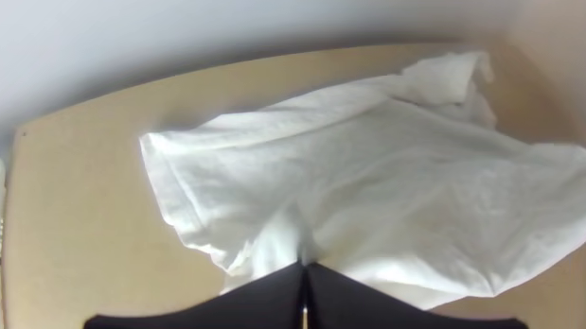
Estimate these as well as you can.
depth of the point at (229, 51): 73.0 cm
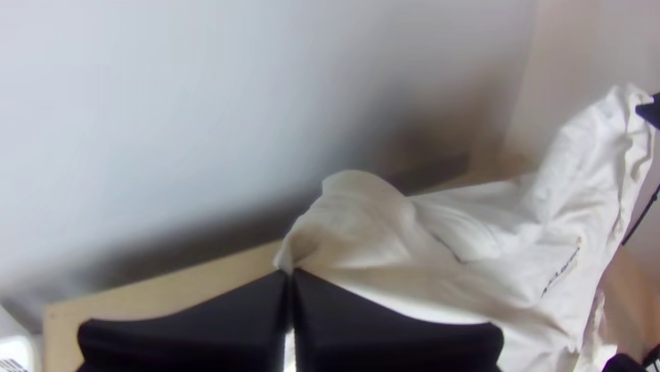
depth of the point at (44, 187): 40.5 cm
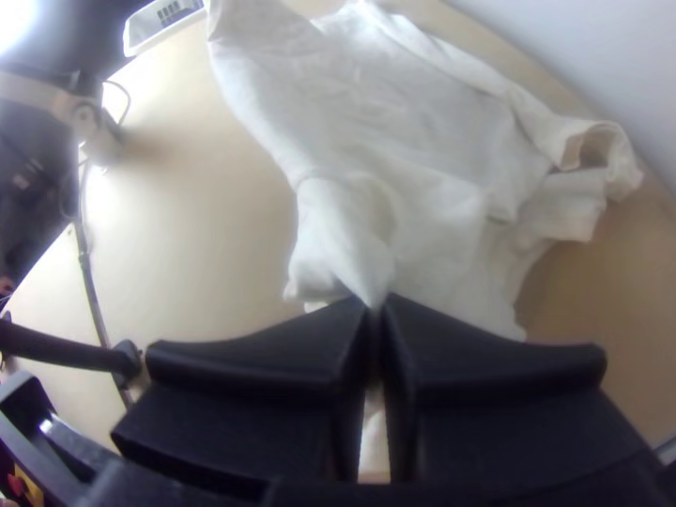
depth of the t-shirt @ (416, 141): 34.0 cm
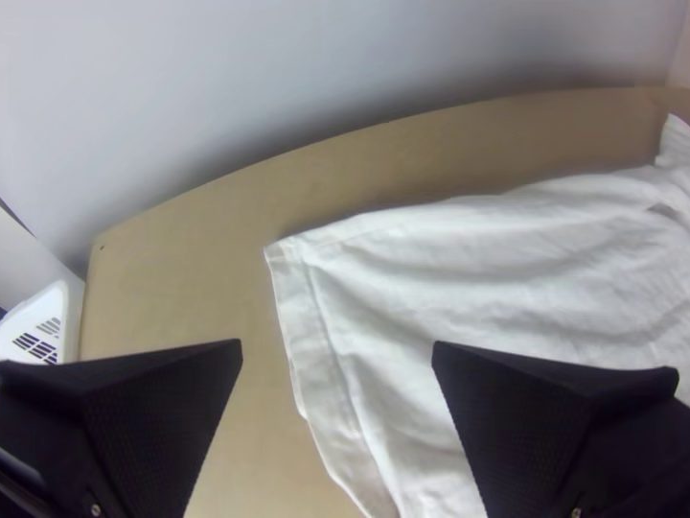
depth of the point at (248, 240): 29.6 cm
